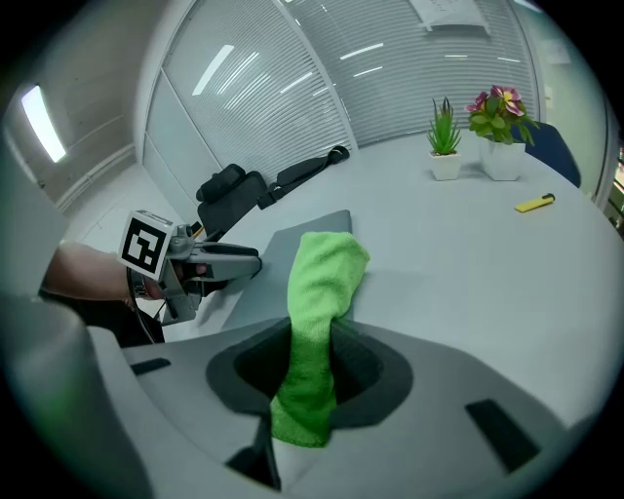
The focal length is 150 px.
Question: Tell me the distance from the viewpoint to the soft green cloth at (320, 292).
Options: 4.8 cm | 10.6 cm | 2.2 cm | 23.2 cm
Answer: 10.6 cm

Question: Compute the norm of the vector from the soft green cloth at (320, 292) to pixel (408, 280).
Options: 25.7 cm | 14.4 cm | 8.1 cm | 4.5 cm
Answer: 8.1 cm

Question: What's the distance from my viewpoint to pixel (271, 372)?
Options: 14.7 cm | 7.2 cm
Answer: 7.2 cm

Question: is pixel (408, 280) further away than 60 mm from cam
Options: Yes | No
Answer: Yes

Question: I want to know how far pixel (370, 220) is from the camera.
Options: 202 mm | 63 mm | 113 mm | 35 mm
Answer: 202 mm

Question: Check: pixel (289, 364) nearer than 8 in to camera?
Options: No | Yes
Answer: Yes

